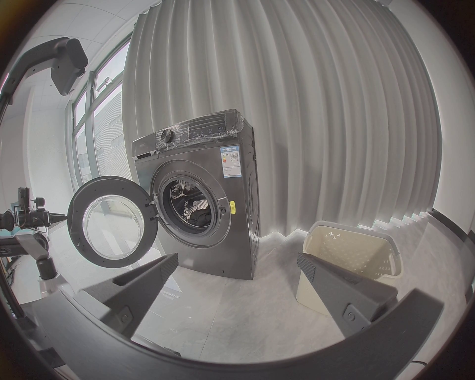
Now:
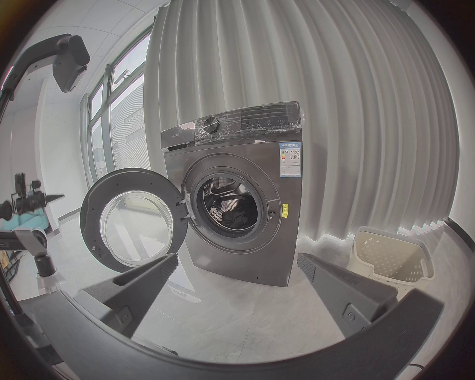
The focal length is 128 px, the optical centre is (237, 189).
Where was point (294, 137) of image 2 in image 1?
[233, 141]
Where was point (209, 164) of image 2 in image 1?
[169, 169]
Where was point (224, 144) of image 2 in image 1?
[178, 152]
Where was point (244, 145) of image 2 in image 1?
[193, 151]
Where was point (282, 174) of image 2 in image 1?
[225, 175]
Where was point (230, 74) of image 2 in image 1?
[197, 82]
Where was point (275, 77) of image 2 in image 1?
[239, 82]
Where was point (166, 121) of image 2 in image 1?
[142, 128]
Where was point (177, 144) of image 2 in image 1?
[143, 153]
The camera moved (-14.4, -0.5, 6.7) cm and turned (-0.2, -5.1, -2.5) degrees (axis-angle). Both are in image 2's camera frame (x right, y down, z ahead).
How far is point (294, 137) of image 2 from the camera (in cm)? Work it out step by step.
In image 1: (233, 141)
Lens distortion: too large to triangulate
Depth by eye ≈ 35.4 cm
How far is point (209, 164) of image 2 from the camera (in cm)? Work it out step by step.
In image 1: (169, 169)
Lens distortion: too large to triangulate
Depth by eye ≈ 48.3 cm
